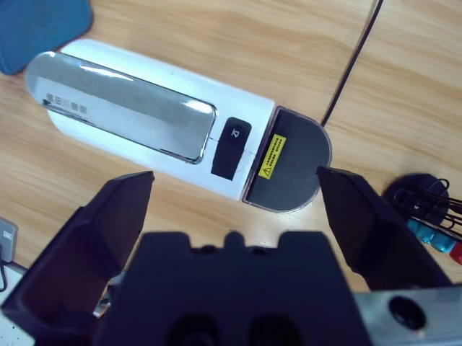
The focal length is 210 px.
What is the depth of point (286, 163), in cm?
21.7
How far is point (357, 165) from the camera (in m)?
0.368
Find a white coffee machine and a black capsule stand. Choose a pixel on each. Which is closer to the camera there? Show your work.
White coffee machine: at (145, 116), depth ≈ 17.3 cm
Black capsule stand: at (426, 209), depth ≈ 32.9 cm
Comparison: 17.3 < 32.9
Closer: white coffee machine
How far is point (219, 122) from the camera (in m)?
0.166
